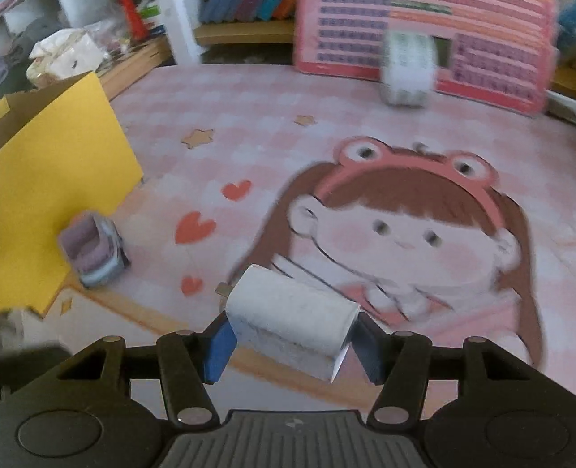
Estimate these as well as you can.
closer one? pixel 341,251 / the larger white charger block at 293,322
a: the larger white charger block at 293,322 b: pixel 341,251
a

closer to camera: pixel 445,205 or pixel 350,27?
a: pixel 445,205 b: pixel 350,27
a

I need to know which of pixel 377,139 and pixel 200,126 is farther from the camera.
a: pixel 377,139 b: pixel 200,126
b

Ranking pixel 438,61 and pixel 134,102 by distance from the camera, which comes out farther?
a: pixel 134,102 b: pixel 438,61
a

